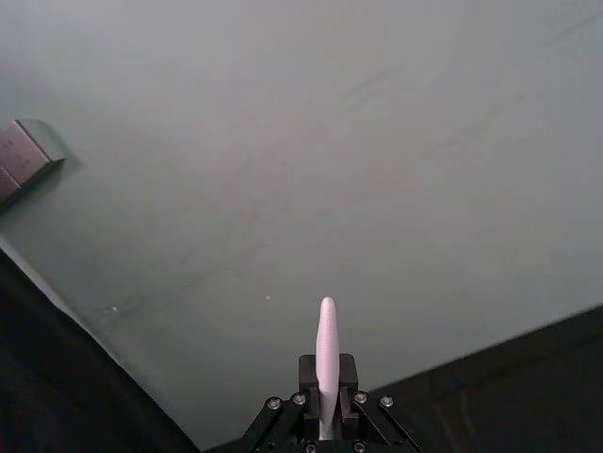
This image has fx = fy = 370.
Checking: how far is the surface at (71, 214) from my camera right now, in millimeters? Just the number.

743

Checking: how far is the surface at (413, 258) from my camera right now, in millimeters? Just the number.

686

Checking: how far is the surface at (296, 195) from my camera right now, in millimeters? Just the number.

672

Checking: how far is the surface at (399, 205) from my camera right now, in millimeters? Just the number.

654

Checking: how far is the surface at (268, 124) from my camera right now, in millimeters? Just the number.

631

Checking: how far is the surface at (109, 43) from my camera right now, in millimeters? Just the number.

612

